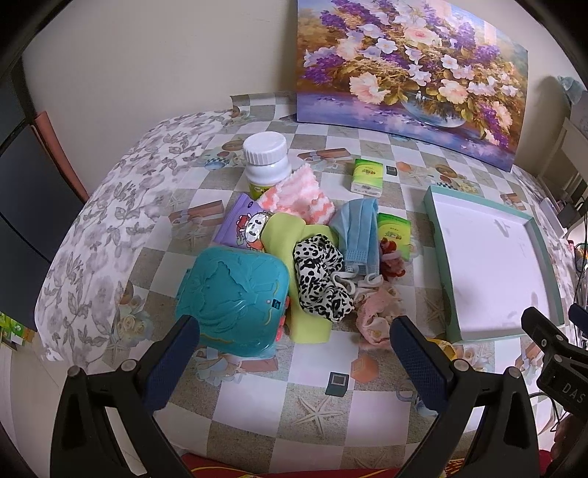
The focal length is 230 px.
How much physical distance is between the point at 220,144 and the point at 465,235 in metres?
0.50

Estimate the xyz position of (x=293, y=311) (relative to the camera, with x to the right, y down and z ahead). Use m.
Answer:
(0.001, 0.054, 0.204)

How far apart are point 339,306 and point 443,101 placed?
50.8cm

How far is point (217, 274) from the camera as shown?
6.66 inches

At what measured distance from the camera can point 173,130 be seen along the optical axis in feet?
1.67

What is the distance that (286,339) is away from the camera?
0.744ft

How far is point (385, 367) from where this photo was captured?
20.3 cm

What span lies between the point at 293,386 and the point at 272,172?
0.778 ft

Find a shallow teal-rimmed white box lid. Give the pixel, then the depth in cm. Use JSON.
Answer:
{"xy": [437, 235], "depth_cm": 26.0}

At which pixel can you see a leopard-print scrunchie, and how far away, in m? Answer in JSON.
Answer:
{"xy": [320, 279], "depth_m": 0.212}

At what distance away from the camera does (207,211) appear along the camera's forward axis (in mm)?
327

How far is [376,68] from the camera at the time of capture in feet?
1.10

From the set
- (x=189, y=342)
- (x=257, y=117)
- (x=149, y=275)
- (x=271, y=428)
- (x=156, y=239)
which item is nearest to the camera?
(x=189, y=342)

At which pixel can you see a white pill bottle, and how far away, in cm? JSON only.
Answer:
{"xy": [265, 158], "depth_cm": 23.6}

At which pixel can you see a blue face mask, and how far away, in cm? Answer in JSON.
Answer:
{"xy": [358, 232], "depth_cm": 23.6}

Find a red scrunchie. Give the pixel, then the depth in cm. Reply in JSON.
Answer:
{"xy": [391, 261], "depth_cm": 22.1}

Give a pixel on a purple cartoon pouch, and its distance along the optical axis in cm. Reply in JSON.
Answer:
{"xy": [244, 223], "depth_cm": 24.1}

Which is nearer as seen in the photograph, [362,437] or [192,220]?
[362,437]

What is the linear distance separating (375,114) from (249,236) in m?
0.41

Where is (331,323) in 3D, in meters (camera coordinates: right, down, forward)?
(0.040, 0.072, 0.222)

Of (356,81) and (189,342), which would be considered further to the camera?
(356,81)

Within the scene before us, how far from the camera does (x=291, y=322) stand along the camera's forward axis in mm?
209

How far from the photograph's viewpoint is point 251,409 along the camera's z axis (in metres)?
0.19
